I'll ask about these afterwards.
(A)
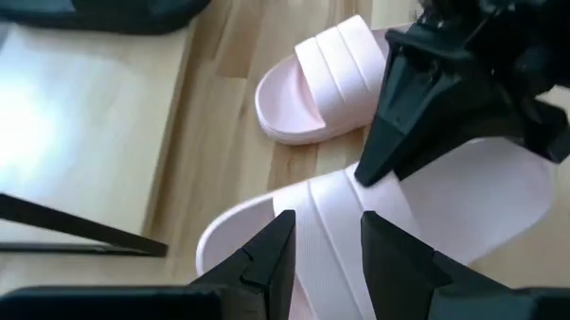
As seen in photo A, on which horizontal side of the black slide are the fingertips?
right
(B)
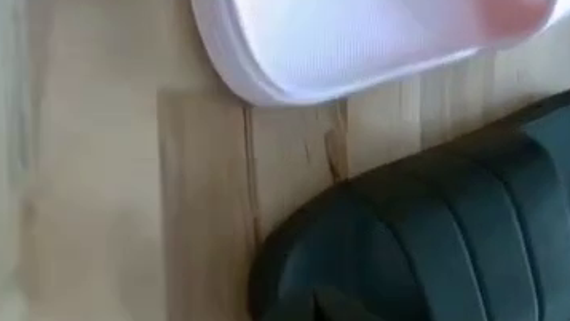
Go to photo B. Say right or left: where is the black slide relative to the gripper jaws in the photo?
right
